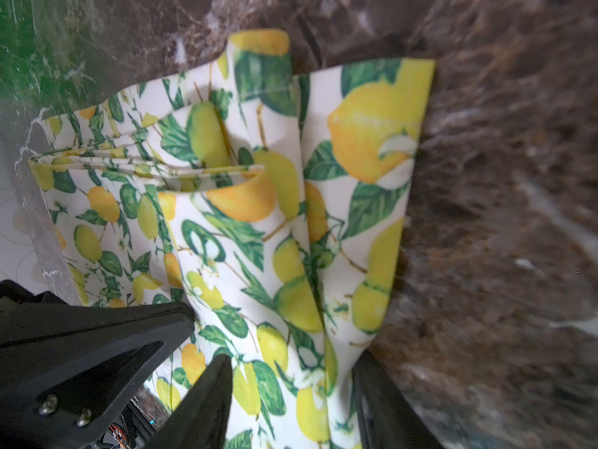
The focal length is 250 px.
pixel (259, 214) depth from viewpoint: 2.9 in.
pixel (29, 309) depth from viewpoint: 4.6 in.
pixel (268, 351) depth from viewpoint: 4.1 in.
pixel (572, 396) depth from viewpoint: 2.5 in.
pixel (148, 234) depth from viewpoint: 5.5 in.
